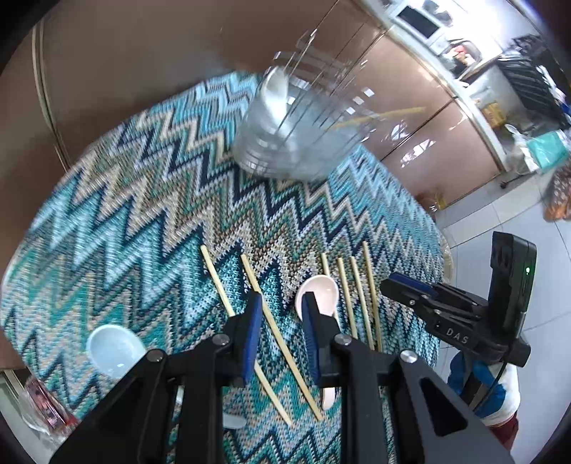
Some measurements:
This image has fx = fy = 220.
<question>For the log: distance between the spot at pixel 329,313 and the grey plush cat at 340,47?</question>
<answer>I don't see a grey plush cat.</answer>
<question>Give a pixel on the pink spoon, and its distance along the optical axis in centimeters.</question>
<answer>321,291, 22.1 centimeters</answer>
